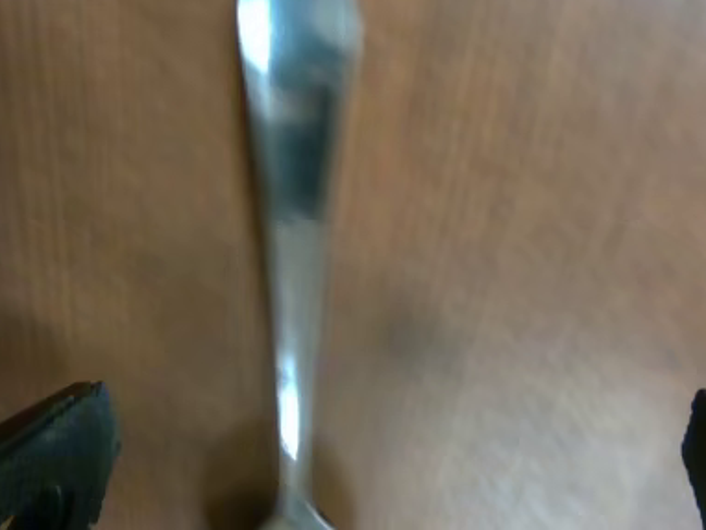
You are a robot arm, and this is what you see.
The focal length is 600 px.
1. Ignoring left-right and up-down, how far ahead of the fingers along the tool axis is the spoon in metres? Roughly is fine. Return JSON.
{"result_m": 0.04}
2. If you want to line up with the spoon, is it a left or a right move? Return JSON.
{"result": "left"}
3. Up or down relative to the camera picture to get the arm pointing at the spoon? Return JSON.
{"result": "up"}
